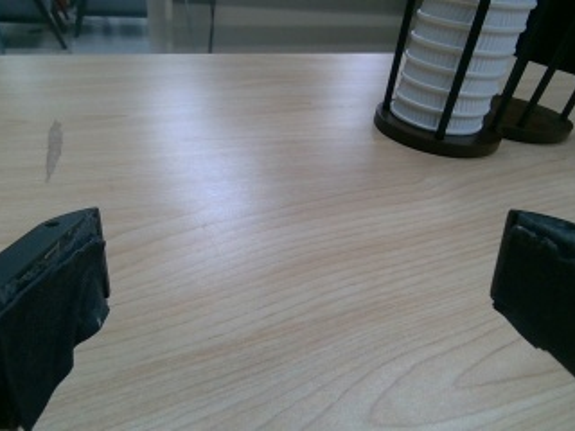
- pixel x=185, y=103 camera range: 348 millimetres
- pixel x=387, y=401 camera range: 142 millimetres
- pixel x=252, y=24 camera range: 1540 millimetres
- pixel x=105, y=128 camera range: 288 millimetres
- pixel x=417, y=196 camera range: 264 millimetres
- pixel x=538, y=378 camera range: 160 millimetres
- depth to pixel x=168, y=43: 1453 millimetres
